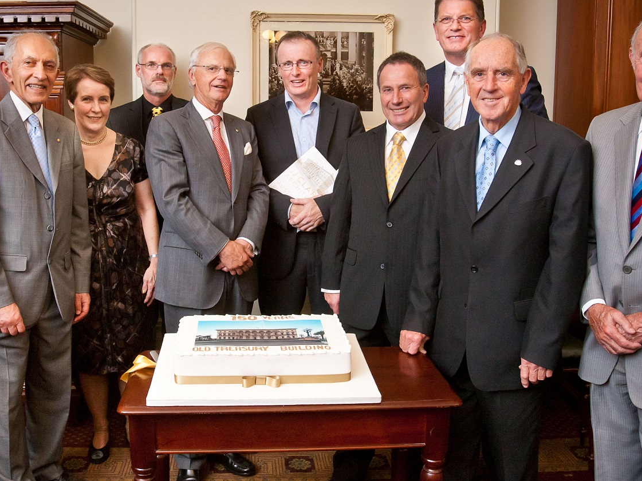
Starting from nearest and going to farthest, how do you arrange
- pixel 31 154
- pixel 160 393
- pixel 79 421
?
pixel 160 393 < pixel 31 154 < pixel 79 421

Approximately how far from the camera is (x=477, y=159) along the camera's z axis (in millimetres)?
2370

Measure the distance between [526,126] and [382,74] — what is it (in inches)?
27.8

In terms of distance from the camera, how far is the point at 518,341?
2.29 meters

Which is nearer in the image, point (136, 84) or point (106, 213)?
point (106, 213)

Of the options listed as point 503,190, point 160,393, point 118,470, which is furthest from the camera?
point 118,470

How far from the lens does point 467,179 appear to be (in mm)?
2349

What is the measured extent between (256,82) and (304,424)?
2.93 metres

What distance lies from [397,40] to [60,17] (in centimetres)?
200

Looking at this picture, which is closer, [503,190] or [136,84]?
[503,190]

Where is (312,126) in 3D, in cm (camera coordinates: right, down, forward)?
(-4, -55, 338)

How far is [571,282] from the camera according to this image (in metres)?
2.20

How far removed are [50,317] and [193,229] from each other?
0.68 metres

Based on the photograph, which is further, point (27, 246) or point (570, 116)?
point (570, 116)

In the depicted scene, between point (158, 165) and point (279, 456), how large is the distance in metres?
1.54

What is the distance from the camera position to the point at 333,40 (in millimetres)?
4412

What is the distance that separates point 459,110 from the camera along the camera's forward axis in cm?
323

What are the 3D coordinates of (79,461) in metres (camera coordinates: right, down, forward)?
(-1.19, 1.09, 3.38)

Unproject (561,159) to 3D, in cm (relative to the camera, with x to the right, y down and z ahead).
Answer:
(75, -25, 221)

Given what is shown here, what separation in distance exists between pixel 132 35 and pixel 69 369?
2385mm

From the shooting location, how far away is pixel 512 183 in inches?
87.2

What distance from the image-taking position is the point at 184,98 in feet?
15.1

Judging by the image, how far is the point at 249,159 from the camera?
10.6 ft
